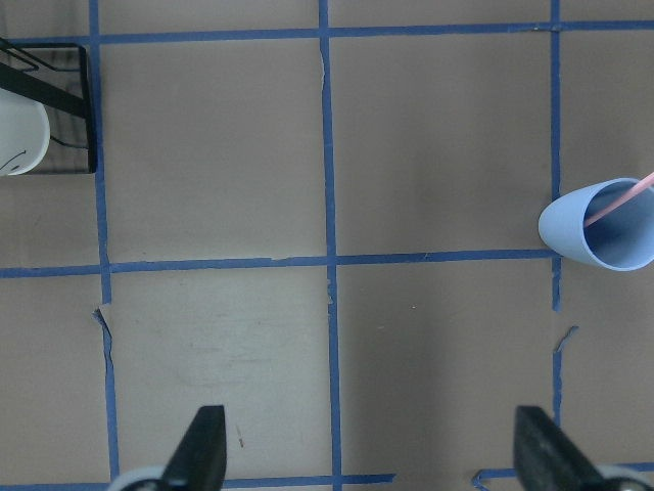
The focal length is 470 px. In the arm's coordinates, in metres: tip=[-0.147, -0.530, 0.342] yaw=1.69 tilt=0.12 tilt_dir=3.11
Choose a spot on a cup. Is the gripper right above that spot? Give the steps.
Cup: pixel (618, 242)
Where the gripper would land: (339, 303)
Offset right in the image: about 0.267 m
Offset up in the image: about 0.059 m
Image right, in the arm's axes = (cos(yaw), sin(yaw)) = (cos(1.69), sin(1.69)) = (-0.119, 0.993)
Image up, in the arm's axes = (-sin(yaw), cos(yaw)) = (-0.993, -0.119)
Move = offset right * image right + offset up * image up = 0.267 * (-0.119, 0.993) + 0.059 * (-0.993, -0.119) = (-0.090, 0.258) m
New position = tip + move = (-0.147, -0.530) + (-0.090, 0.258) = (-0.237, -0.272) m
Distance to move = sqrt((-0.090)^2 + 0.258^2) = 0.273 m
Lined up (within 0.02 m)? 0.273 >= 0.02, so no
